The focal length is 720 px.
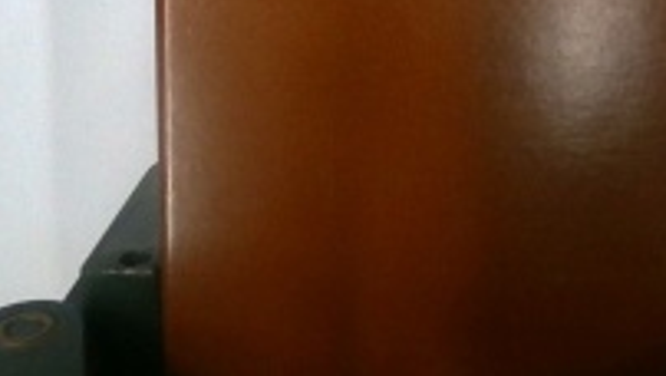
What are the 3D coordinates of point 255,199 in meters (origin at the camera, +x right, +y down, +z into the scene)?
(-0.008, 0.001, 0.071)

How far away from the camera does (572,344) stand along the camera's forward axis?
74mm

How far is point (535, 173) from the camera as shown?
71 millimetres

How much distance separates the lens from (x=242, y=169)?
7.1 cm

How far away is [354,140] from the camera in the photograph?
7.0 centimetres

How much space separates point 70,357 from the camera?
0.217 feet

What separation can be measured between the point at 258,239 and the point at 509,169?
26 millimetres

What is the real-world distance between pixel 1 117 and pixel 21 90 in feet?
0.033

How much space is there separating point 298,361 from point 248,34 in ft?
0.109

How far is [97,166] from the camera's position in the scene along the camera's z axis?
0.214 meters

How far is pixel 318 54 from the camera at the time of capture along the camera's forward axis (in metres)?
0.069

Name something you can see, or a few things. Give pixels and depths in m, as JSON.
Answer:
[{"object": "box", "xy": [433, 107], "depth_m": 0.070}]

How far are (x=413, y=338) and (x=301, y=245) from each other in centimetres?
1.5

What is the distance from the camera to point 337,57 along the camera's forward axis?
0.069 meters

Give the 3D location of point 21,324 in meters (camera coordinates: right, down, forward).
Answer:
(-0.031, 0.014, 0.071)
